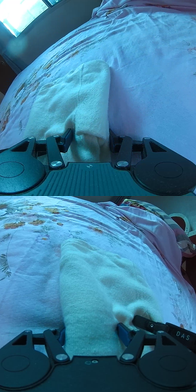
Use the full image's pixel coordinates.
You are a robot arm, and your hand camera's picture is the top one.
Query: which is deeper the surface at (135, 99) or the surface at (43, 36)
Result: surface at (43, 36)
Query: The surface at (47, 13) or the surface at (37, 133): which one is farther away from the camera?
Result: surface at (47, 13)
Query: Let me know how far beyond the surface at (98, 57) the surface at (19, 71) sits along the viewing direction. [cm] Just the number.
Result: 132.6
